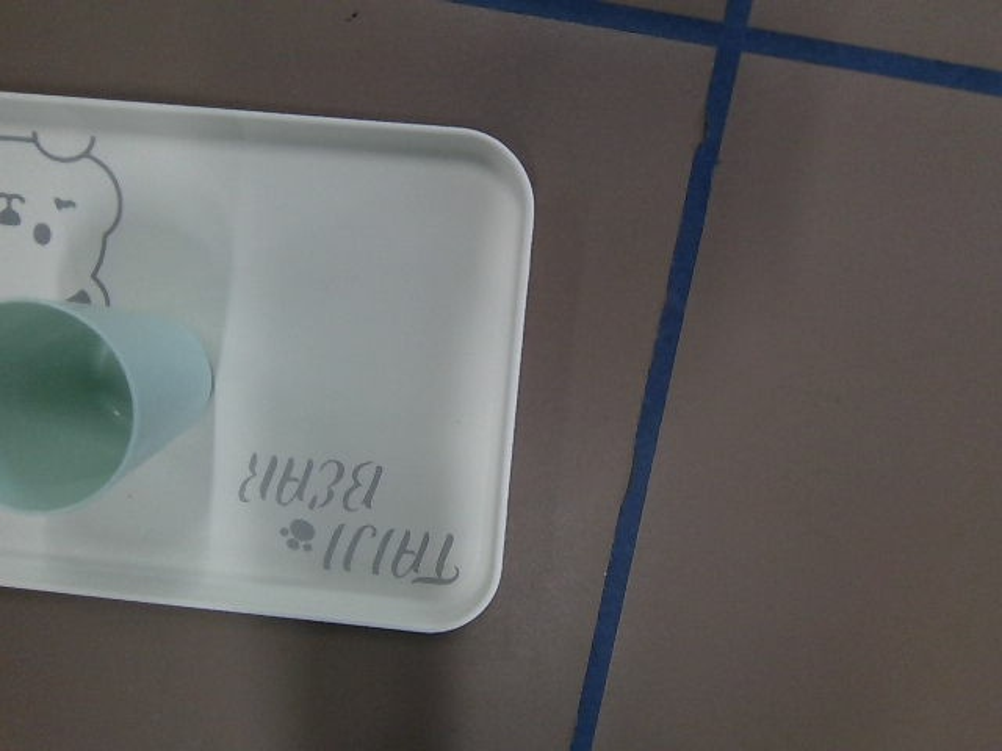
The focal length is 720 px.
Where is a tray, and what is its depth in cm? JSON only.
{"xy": [342, 258], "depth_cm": 31.7}
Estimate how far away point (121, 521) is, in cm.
33.7
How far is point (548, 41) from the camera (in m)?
0.304
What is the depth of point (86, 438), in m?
0.308
